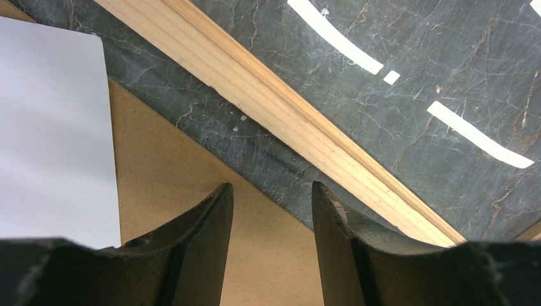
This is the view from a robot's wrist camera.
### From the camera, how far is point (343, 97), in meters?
Approximately 0.140 m

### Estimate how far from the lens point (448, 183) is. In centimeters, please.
Approximately 17.5 cm

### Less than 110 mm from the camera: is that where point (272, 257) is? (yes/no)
No

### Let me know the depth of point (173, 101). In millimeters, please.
Approximately 130 mm

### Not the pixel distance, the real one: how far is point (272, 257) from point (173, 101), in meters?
Approximately 0.115 m

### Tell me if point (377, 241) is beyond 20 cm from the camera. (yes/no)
No

